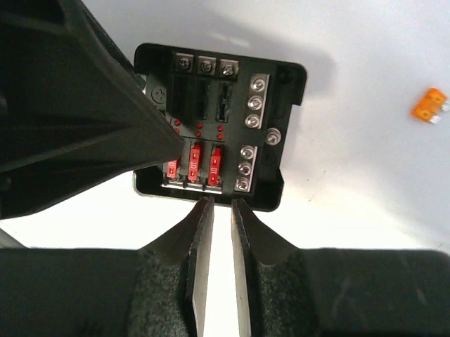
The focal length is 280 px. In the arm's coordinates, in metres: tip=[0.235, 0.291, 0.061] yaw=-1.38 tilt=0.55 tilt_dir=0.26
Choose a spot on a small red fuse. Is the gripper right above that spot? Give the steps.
Small red fuse: at (214, 168)
Going straight down, the gripper lands at: (220, 185)
Gap right in the image ≈ -0.002 m
Gap up in the image ≈ 0.014 m
Image right, in the arm's axes = (cos(yaw), sin(yaw)) = (cos(-1.38), sin(-1.38)) = (0.190, -0.982)
Image up, in the arm's axes = (-sin(yaw), cos(yaw)) = (0.982, 0.190)
Move = gap right * image right + gap up * image up = -0.002 * (0.190, -0.982) + 0.014 * (0.982, 0.190) = (0.013, 0.005) m
Target = tip + move = (0.235, 0.291) + (0.013, 0.005) = (0.248, 0.296) m
Distance to move = sqrt(0.013^2 + 0.005^2) = 0.014 m
Lined up (within 0.02 m)? 0.014 < 0.02, so yes
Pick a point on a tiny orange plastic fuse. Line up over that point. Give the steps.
Tiny orange plastic fuse: at (433, 101)
Going straight down, the gripper lands at: (220, 185)
Gap right in the image ≈ 0.136 m
Gap up in the image ≈ 0.049 m
Image right, in the arm's axes = (cos(yaw), sin(yaw)) = (cos(-1.38), sin(-1.38)) = (0.190, -0.982)
Image up, in the arm's axes = (-sin(yaw), cos(yaw)) = (0.982, 0.190)
Move = gap right * image right + gap up * image up = 0.136 * (0.190, -0.982) + 0.049 * (0.982, 0.190) = (0.074, -0.124) m
Target = tip + move = (0.235, 0.291) + (0.074, -0.124) = (0.309, 0.167) m
Distance to move = sqrt(0.074^2 + (-0.124)^2) = 0.144 m
Lined up already (within 0.02 m)? 0.144 >= 0.02, so no
